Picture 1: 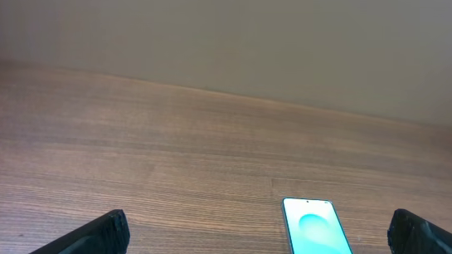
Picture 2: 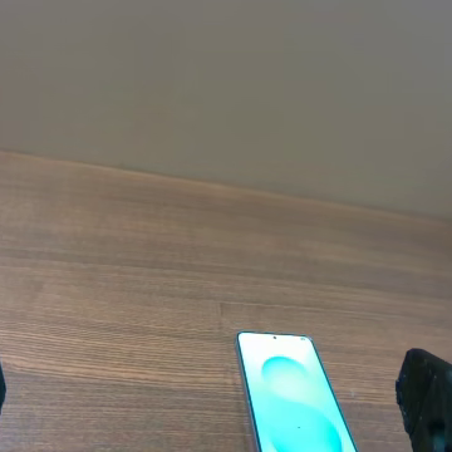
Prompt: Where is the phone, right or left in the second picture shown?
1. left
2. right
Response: 2

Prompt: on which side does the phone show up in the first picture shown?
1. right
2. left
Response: 1

